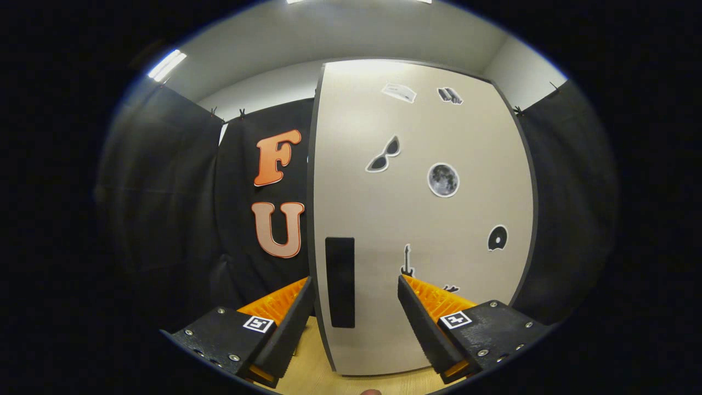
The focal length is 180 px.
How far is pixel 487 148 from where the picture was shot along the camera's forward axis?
0.192 metres

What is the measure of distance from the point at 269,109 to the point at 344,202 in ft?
3.182

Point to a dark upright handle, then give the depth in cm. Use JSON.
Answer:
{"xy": [339, 282], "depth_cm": 19.1}

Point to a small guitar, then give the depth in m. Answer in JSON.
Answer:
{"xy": [407, 261], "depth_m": 0.193}

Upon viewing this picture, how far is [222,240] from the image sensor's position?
0.770 m

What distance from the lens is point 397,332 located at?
182 mm

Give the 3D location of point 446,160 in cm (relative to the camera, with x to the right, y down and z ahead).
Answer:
(11.3, -6.3, 19.7)

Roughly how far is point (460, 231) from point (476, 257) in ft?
0.168

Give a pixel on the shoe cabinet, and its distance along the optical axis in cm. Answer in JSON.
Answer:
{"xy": [417, 219], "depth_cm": 19.6}

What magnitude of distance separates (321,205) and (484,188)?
0.208 metres

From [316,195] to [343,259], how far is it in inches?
3.48

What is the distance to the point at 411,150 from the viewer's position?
200mm

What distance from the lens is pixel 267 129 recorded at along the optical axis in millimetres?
775

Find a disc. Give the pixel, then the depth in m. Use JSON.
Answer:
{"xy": [443, 180], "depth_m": 0.196}

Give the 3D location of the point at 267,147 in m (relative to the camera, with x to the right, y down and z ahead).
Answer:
(-0.431, -0.323, 0.766)

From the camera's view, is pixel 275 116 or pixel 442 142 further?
pixel 275 116

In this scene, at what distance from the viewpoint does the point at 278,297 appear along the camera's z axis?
0.105 m

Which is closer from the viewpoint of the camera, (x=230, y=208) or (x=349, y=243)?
(x=349, y=243)

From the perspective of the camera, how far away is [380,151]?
0.202 m

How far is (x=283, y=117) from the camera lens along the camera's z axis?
0.769m
